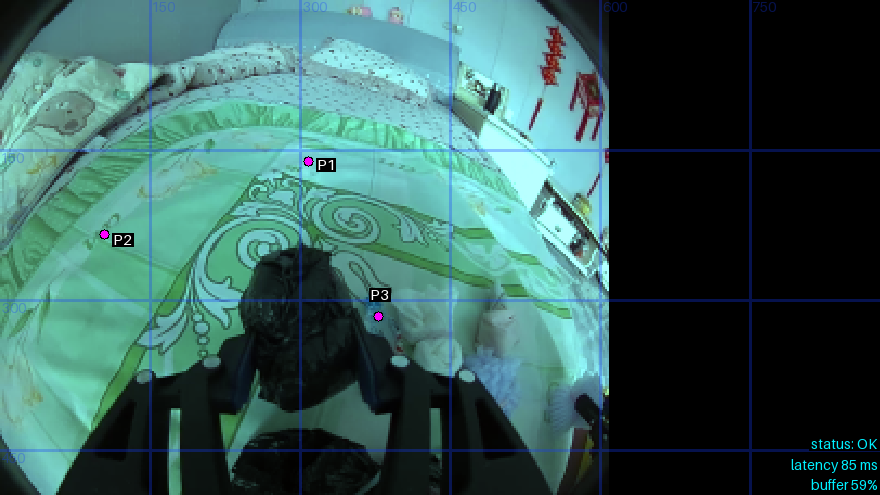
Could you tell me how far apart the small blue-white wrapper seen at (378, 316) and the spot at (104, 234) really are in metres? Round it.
0.30 m

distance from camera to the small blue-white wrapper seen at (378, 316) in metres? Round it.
0.17 m

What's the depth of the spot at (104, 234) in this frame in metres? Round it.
0.19 m

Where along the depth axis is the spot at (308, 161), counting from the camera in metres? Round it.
0.32 m

